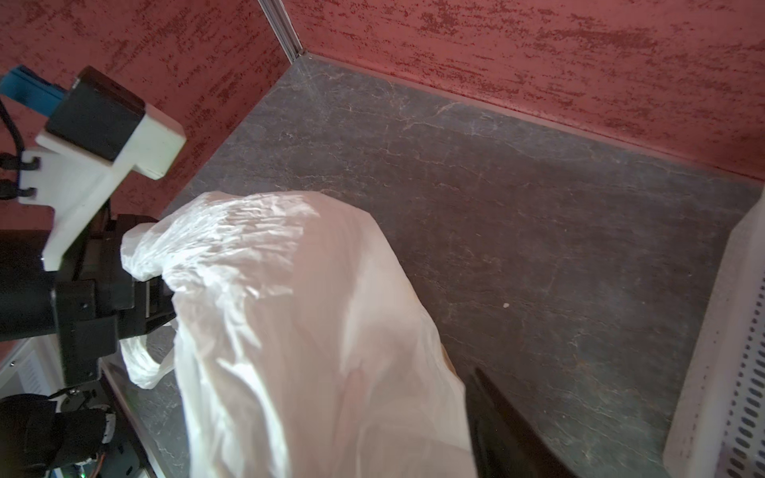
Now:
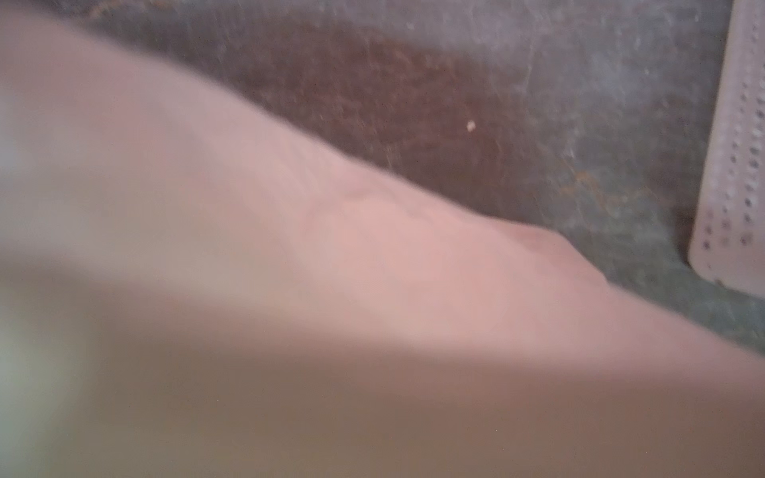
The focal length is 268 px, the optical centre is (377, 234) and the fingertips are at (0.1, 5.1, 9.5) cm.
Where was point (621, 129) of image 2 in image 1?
[617, 338]
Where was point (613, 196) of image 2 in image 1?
[605, 386]
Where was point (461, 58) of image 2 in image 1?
[507, 261]
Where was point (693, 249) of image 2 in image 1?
[667, 451]
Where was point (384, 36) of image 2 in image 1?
[461, 237]
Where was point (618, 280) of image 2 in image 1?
[602, 453]
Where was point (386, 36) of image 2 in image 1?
[462, 237]
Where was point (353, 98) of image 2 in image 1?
[436, 268]
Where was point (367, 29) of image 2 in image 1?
[452, 231]
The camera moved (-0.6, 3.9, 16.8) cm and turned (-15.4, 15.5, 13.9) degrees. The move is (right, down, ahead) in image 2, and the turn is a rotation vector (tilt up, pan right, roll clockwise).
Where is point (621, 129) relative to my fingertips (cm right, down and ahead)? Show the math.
Match in image 1: (617, 338)
Lens distortion: small
Corrected for the turn = (617, 338) rotated by (15.4, -15.5, -13.9) degrees = (510, 211)
Shift in x = 510 - 621 = -111 px
Pixels from centre = 510 - 377 = 133 px
Depth = (focal length * move right - pixels from centre * move ahead) / shift = (268 * (-0.6) - 133 * 16.8) / (-111) = (-160.8 - 2234.4) / (-111) = -2395.2 / (-111) = 21.6 cm
Right of the camera: about 19.7 cm
Down from the camera: about -7.9 cm
Offset = (right, down, depth) - fingertips = (19.7, -7.9, 21.6) - (0.1, 5.1, 9.5) = (19.6, -13.0, 12.1) cm
Is that point where the fingertips would close? no
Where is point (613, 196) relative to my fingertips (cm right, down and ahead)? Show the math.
Match in image 1: (605, 386)
Lens distortion: small
Corrected for the turn = (605, 386) rotated by (15.4, -15.5, -13.9) degrees = (505, 249)
Shift in x = 505 - 613 = -108 px
Pixels from centre = 505 - 377 = 128 px
Depth = (focal length * move right - pixels from centre * move ahead) / shift = (268 * (-0.6) - 128 * 16.8) / (-108) = (-160.8 - 2150.4) / (-108) = -2311.2 / (-108) = 21.4 cm
Right of the camera: about 18.9 cm
Down from the camera: about -2.8 cm
Offset = (right, down, depth) - fingertips = (18.9, -2.8, 21.4) - (0.1, 5.1, 9.5) = (18.8, -7.9, 11.9) cm
Is that point where the fingertips would close? no
